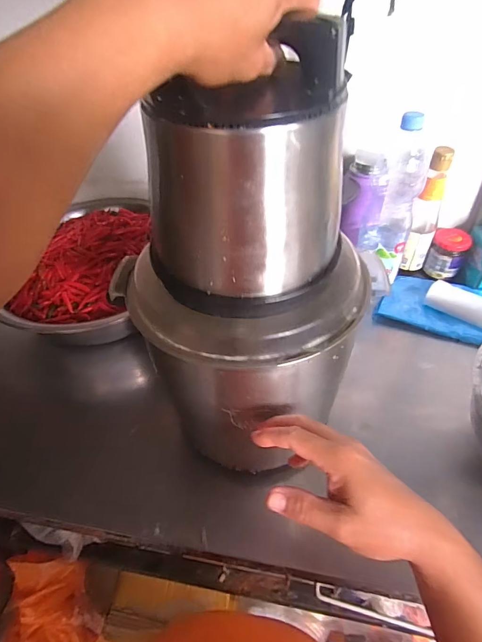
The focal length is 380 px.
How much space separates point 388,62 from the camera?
2.402 feet

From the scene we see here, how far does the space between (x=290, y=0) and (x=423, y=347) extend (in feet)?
2.18

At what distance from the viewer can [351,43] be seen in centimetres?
72.7

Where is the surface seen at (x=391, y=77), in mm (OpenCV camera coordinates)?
(302, -493, 746)

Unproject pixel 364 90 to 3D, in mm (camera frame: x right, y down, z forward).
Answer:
(257, -485, 772)

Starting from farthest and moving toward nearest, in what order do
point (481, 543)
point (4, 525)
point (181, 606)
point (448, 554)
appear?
point (181, 606)
point (4, 525)
point (481, 543)
point (448, 554)

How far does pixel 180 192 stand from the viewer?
0.988ft

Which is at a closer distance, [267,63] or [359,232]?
[267,63]

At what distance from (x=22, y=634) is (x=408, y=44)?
1486mm

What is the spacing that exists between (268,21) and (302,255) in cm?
17.6

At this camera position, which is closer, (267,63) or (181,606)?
(267,63)

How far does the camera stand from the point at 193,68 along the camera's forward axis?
0.681ft

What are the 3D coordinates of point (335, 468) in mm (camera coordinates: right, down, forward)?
(74, 116, 309)

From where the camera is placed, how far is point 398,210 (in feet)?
2.26

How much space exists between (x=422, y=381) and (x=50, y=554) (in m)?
0.95

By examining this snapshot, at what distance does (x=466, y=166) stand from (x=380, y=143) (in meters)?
0.18

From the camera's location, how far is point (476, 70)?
0.66 metres

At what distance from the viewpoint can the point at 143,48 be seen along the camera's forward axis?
0.580ft

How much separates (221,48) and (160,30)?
0.04 m

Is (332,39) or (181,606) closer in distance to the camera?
(332,39)

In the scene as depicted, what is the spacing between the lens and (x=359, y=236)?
2.330 feet

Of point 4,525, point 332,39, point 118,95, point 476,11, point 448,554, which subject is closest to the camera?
point 118,95

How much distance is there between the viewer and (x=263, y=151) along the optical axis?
0.902 ft
